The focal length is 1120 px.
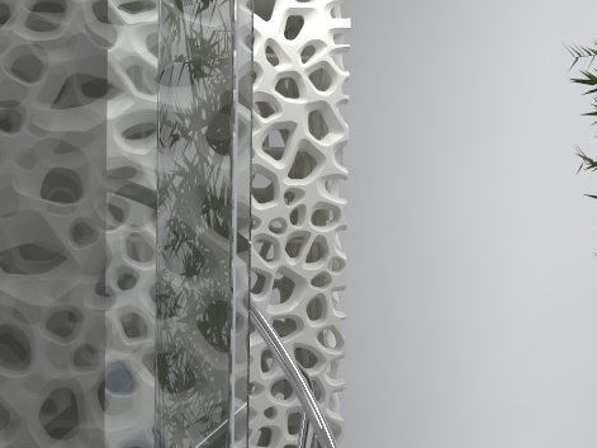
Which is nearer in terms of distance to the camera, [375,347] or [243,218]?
[243,218]

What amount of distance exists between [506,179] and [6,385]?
7683 mm

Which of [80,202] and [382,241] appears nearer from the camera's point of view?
[80,202]

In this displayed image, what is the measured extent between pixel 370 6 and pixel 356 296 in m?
2.09

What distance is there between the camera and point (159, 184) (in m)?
0.97

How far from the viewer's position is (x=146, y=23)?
0.97m

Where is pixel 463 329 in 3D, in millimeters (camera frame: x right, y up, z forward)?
(1232, -787, 8317)

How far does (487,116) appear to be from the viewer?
329 inches

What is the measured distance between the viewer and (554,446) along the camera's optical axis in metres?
8.46

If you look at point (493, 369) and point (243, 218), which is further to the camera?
point (493, 369)

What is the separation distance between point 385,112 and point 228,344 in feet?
24.0

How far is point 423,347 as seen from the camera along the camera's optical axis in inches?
325

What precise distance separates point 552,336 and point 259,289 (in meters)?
2.73

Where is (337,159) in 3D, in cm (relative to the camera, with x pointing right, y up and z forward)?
(21, 34, 594)

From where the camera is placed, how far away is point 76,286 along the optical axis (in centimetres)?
95

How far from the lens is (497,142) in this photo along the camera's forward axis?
8.38 m

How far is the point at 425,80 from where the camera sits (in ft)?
27.1

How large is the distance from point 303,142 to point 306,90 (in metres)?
0.26

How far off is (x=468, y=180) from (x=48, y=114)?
7533 millimetres

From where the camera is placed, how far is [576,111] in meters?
8.52

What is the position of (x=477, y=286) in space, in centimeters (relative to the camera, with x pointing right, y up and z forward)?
(134, -46, 834)
